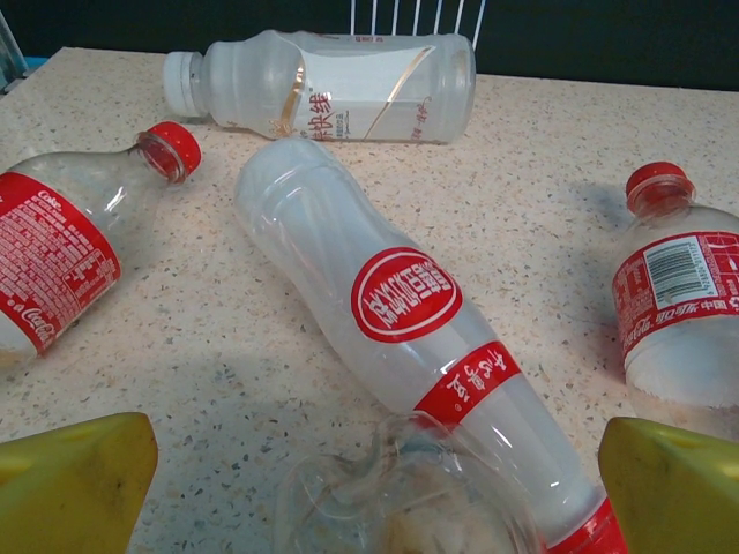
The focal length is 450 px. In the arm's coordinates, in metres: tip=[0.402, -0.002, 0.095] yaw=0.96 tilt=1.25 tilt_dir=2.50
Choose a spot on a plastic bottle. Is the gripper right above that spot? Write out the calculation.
Plastic bottle: at (401, 323)
Where the gripper would land: (355, 545)
Error right in the picture ≈ 0.011 m
Error up in the picture ≈ 0.057 m
Picture right, in the arm's axes = (cos(yaw), sin(yaw)) = (cos(0.96), sin(0.96)) = (0.574, 0.819)
Picture up, in the arm's axes = (-sin(yaw), cos(yaw)) = (-0.819, 0.574)
Move = error right × picture right + error up × picture up = 0.011 × (0.574, 0.819) + 0.057 × (-0.819, 0.574) = (-0.040, 0.042) m
New position = tip + move = (0.402, -0.002) + (-0.040, 0.042) = (0.362, 0.040) m
Length of the move = √((-0.040)² + 0.042²) = 0.058 m
Lined up (within 0.02 m)? 0.058 ≥ 0.02, so no
